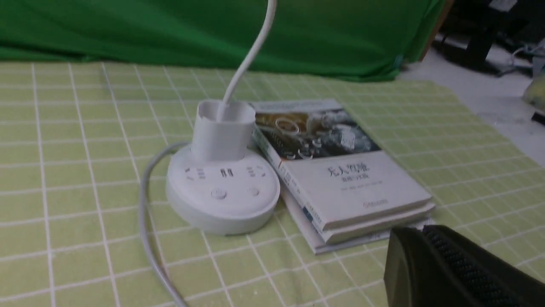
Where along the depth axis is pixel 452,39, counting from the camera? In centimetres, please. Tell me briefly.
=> Pixel 452,39 lies at roughly 122.3 cm from the camera.
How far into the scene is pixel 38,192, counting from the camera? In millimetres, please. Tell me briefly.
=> The range from the camera to pixel 38,192 is 408 mm.
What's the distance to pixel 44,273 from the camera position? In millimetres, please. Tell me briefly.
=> From where the picture was taken, pixel 44,273 is about 341 mm away.
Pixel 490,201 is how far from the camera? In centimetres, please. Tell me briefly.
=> From where the picture was taken, pixel 490,201 is about 61.5 cm away.
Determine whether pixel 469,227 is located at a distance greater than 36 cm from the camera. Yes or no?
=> yes
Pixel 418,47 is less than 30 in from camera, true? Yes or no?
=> no
